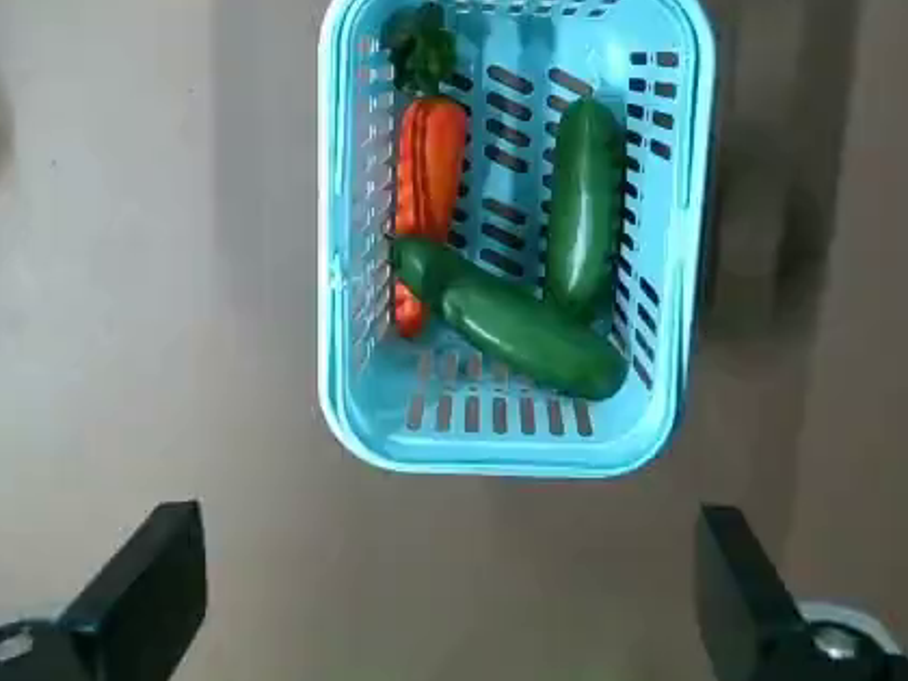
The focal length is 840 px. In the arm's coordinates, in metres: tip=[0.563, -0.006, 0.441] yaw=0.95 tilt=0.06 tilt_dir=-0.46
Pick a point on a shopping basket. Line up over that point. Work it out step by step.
Shopping basket: pixel (669, 225)
Where the gripper would land: (486, 190)
Offset right in the picture ≈ 0.101 m
Offset up in the picture ≈ -0.002 m
Picture right, in the arm's axes = (cos(yaw), sin(yaw)) = (cos(0.95), sin(0.95)) = (0.582, 0.813)
Picture up, in the arm's axes = (-sin(yaw), cos(yaw)) = (-0.813, 0.582)
Move = offset right × picture right + offset up × picture up = 0.101 × (0.582, 0.813) + (-0.002) × (-0.813, 0.582) = (0.060, 0.081) m
New position = tip + move = (0.563, -0.006) + (0.060, 0.081) = (0.623, 0.075) m
Length of the move = √(0.060² + 0.081²) = 0.101 m
Lined up already (within 0.02 m)? 0.101 ≥ 0.02, so no
